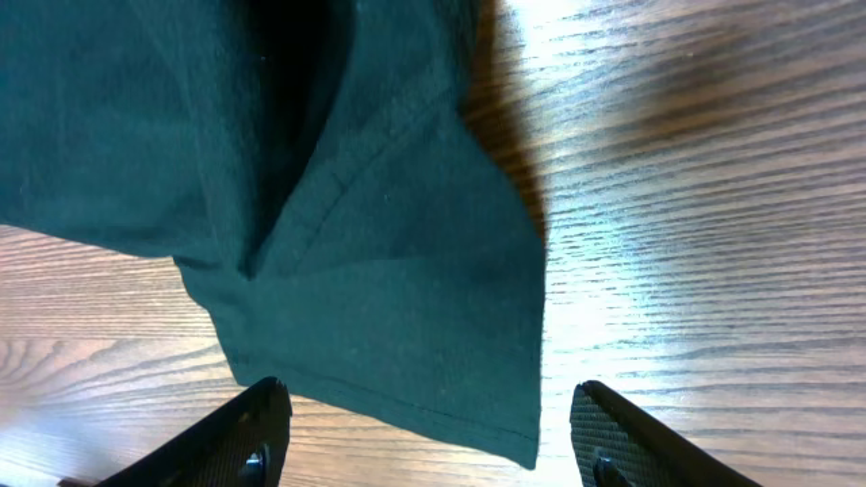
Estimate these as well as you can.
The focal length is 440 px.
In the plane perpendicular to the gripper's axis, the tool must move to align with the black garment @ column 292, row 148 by 4.7 cm left and 3.8 cm up.
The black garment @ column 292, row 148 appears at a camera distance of 15.0 cm.
